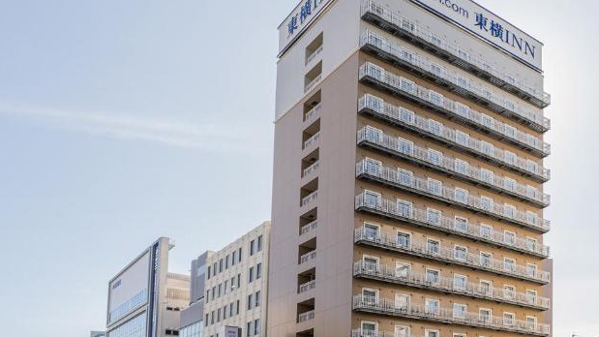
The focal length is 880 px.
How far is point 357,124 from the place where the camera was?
78.3 m

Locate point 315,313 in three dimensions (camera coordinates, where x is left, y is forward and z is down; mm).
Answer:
(-1496, 78878, 13021)

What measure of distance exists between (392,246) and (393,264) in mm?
1758

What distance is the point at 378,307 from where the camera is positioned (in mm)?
75147

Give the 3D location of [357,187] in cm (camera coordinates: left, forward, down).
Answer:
(-512, 7701, 166)

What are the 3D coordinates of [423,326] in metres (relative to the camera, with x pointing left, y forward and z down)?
(-11.25, 78.88, 14.38)

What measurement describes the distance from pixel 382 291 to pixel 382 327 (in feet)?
10.6

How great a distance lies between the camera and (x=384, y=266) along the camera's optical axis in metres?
77.1

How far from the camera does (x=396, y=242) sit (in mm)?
78495

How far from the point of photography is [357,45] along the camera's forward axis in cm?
7990

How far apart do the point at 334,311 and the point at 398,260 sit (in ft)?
25.1

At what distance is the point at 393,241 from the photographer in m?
78.3

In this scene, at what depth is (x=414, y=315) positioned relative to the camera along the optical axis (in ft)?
255

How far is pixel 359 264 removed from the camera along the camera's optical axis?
74860 mm

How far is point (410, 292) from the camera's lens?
259 feet
